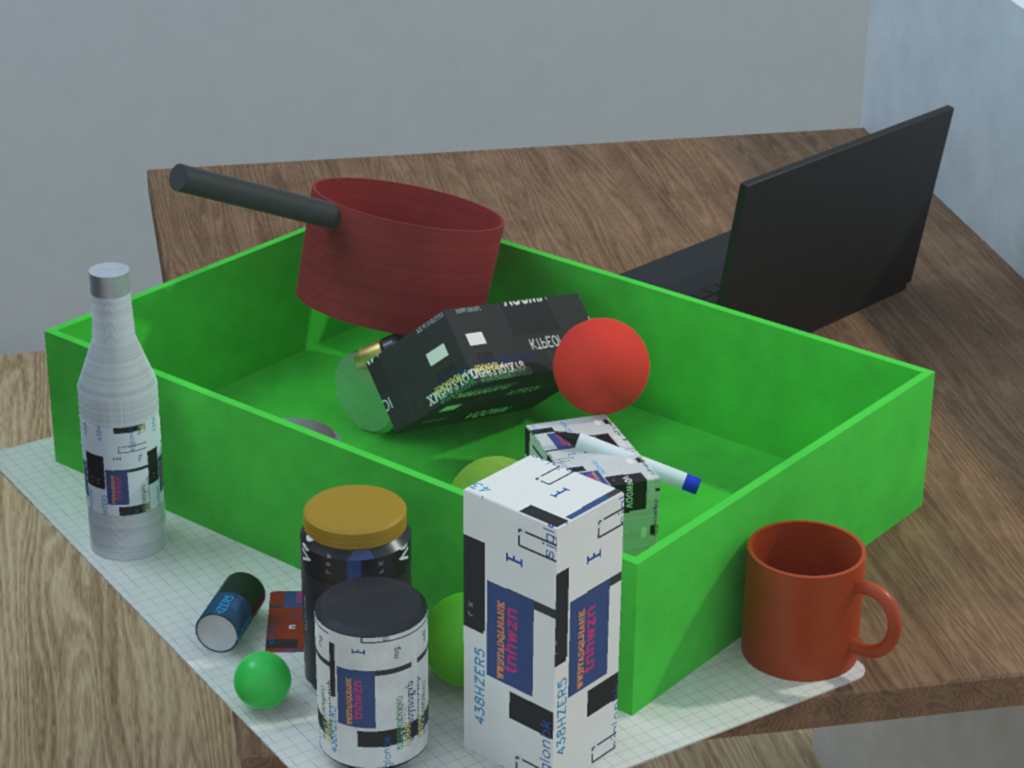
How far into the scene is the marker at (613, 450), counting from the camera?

Maybe 175 cm.

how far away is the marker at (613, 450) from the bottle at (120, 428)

38 cm

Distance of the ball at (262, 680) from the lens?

Looks like 154 cm.

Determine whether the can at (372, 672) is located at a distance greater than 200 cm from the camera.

No

